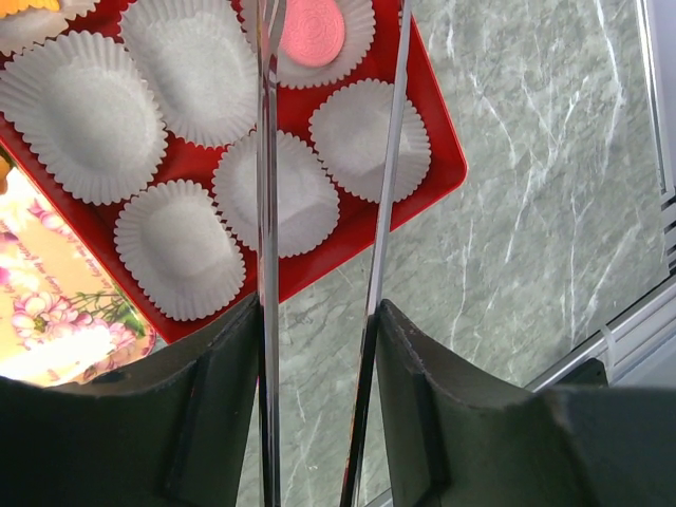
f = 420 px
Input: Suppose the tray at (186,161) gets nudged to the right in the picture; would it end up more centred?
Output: Yes.
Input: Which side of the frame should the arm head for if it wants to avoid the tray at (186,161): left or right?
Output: Right.
